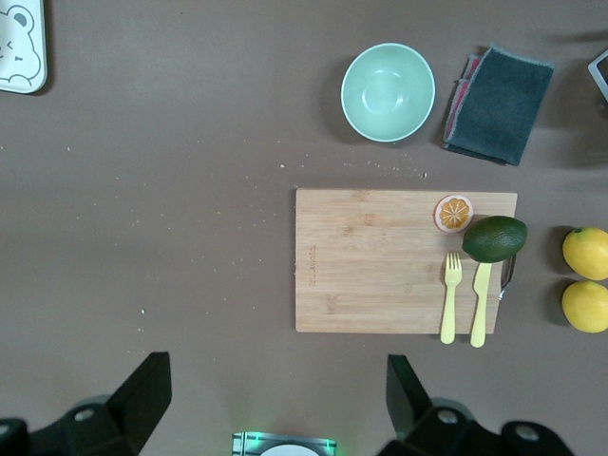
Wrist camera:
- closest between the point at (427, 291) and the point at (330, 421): the point at (427, 291)
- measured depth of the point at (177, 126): 21 inches
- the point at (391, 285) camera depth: 23 inches
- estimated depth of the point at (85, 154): 22 inches
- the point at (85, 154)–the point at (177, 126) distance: 6 inches
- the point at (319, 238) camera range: 22 inches
